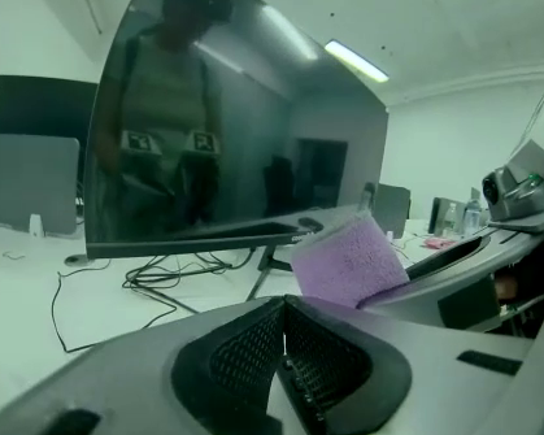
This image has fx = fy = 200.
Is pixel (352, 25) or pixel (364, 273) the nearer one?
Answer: Pixel (364, 273).
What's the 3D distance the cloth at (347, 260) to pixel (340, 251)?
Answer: ~0.7 centimeters.
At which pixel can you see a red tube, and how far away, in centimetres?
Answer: Not in view.
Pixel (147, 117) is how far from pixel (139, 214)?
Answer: ~10.0 centimeters.
